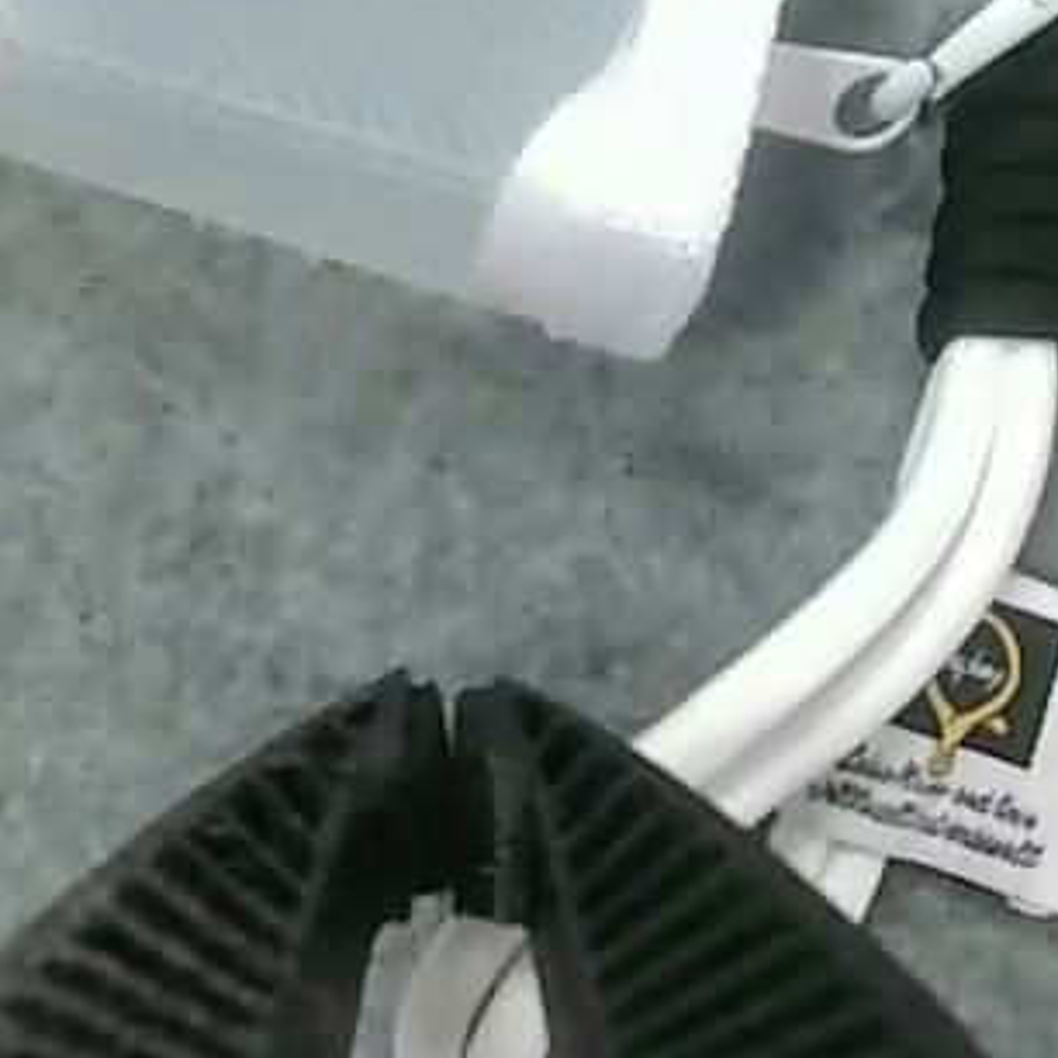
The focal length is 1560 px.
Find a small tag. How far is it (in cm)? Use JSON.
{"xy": [987, 779], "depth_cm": 14.5}
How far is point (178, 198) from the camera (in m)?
0.14
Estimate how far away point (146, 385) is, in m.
0.14
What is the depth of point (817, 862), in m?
0.14
